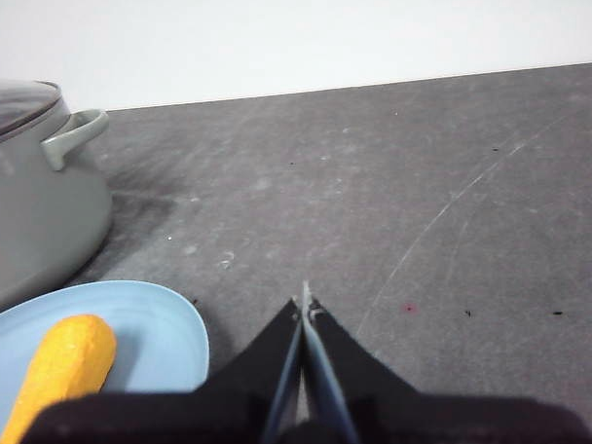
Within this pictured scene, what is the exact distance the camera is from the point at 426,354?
0.851 feet

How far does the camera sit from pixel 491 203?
38.0cm

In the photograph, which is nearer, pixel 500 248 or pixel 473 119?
pixel 500 248

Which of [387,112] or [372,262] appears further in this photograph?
[387,112]

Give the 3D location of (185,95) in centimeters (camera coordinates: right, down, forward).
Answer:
(-19.7, -22.5, 78.9)

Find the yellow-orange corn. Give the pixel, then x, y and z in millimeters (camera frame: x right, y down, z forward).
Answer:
(57, 376), at (-129, 84, 242)

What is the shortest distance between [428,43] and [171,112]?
43.8 centimetres

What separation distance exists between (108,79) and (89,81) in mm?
40

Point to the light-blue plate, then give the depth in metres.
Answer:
[159,327], 0.307 metres

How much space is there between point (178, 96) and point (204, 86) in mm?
56

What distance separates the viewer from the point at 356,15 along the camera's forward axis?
66.3cm

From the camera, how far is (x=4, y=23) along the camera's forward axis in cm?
77.1

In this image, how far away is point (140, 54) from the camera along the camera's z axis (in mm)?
761

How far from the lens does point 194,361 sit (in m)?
0.28

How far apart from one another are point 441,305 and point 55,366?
0.23 meters

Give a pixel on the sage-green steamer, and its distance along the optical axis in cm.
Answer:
(27, 214), 32.2 cm

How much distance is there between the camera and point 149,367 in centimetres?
28.2

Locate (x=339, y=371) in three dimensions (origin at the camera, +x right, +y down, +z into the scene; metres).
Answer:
(0.008, 0.029, 0.086)

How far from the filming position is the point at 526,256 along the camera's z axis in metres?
0.32

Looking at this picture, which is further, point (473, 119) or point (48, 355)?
point (473, 119)
